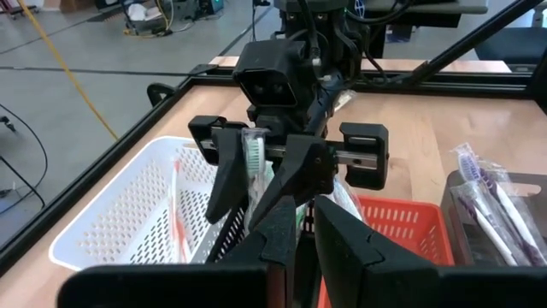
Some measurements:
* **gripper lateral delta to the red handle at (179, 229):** left: 131 mm
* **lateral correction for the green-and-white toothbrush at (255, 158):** left
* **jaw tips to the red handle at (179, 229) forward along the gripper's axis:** 196 mm
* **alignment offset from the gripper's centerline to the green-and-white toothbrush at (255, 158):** left: 28 mm, down: 28 mm
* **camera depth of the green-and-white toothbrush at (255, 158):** 240 mm
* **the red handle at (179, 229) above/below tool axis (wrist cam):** down: 148 mm
